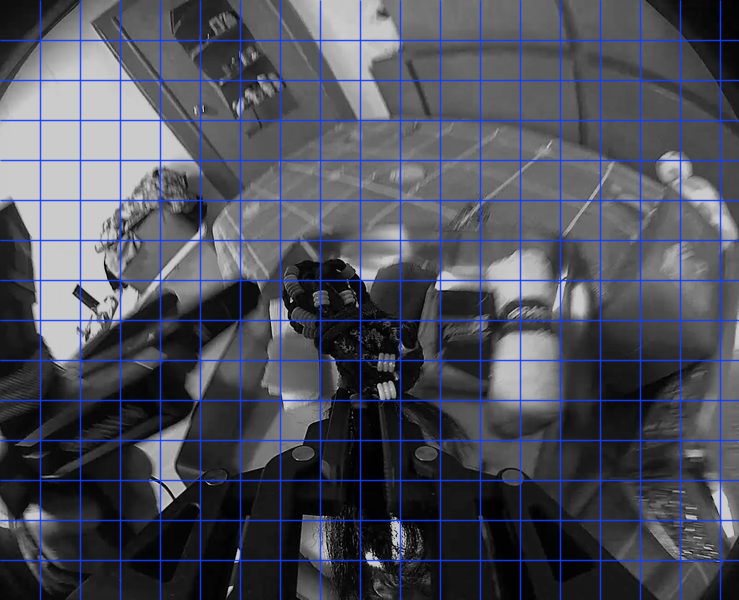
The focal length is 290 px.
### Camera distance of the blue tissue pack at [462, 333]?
The blue tissue pack at [462, 333] lies at roughly 0.177 m from the camera.

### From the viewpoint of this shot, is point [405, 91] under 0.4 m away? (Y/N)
N.

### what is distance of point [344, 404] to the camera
The distance between the lens and point [344, 404] is 0.103 m.

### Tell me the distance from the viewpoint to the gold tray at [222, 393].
The z-distance from the camera to the gold tray at [222, 393] is 0.235 m.

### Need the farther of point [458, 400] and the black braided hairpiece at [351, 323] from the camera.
Comparing point [458, 400] with the black braided hairpiece at [351, 323], the object at greater depth is point [458, 400].

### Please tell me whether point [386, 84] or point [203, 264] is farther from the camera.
Between point [386, 84] and point [203, 264], the greater distance from the camera belongs to point [203, 264].

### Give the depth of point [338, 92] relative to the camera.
The distance from the camera to point [338, 92] is 1.407 m.

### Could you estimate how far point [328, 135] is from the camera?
The depth of point [328, 135] is 0.692 m.

